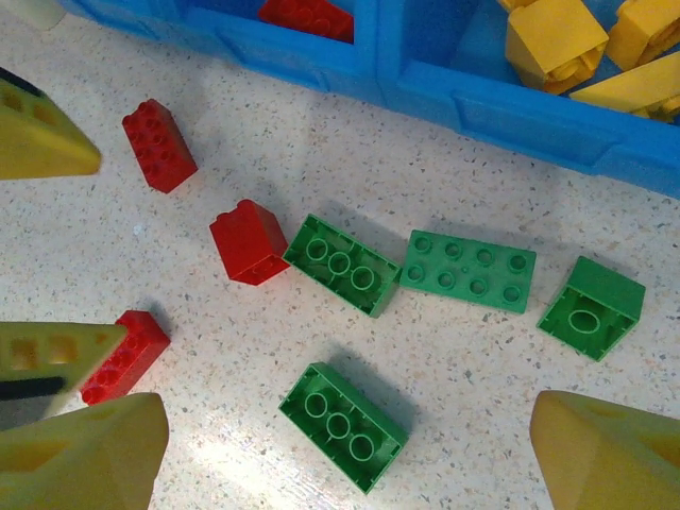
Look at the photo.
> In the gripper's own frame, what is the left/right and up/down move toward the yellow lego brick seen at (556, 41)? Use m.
Go 0.104 meters to the right and 0.079 meters up.
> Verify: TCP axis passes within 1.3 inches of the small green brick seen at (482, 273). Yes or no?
No.
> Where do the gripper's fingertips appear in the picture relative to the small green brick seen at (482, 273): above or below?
The gripper's fingertips appear below the small green brick seen at (482, 273) in the picture.
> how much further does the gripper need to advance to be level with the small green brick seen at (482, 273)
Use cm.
Approx. 11.7 centimeters.
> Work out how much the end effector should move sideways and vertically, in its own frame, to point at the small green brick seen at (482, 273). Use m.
To line the gripper up with the small green brick seen at (482, 273) in its own frame, it should move 0.069 meters to the right and 0.027 meters down.
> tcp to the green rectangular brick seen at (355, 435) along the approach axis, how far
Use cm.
The green rectangular brick seen at (355, 435): 8.3 centimeters.
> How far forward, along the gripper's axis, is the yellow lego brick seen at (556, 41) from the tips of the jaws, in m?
0.163 meters.
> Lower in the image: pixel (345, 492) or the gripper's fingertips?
Pixel (345, 492) is lower in the image.
